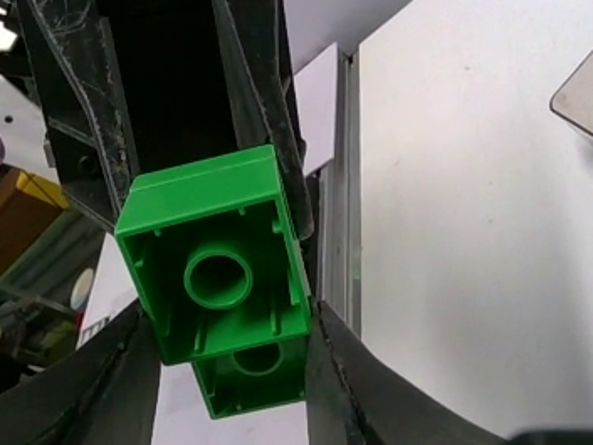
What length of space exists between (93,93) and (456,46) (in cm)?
52.6

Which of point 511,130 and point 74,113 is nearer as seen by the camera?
point 74,113

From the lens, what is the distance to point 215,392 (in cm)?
15.7

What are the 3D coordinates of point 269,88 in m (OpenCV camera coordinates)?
(-0.007, -0.034, 0.167)

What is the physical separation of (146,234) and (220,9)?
8.1cm

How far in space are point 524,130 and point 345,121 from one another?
254mm

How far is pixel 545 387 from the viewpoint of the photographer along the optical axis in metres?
0.41

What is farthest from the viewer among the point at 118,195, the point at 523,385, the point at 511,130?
the point at 511,130

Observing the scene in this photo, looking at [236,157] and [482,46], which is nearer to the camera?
[236,157]

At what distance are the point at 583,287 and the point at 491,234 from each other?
0.09 metres

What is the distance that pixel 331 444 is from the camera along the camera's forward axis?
0.09 meters

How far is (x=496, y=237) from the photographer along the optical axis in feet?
1.60

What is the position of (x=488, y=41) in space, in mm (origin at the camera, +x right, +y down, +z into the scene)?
(170, -162, 597)

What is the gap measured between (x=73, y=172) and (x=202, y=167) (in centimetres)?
8.5

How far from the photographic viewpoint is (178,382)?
2.476 feet

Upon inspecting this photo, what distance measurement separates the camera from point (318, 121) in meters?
0.76

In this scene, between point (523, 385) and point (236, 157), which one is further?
point (523, 385)

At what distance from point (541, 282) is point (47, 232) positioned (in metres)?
3.73

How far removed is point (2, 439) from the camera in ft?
0.22

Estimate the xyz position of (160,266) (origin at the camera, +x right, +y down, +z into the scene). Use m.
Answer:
(-0.028, 0.009, 0.132)

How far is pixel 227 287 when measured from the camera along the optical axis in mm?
135

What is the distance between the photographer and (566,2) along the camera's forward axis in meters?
0.54

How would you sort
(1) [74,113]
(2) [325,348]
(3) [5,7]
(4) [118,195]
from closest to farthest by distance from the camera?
(2) [325,348] → (4) [118,195] → (1) [74,113] → (3) [5,7]
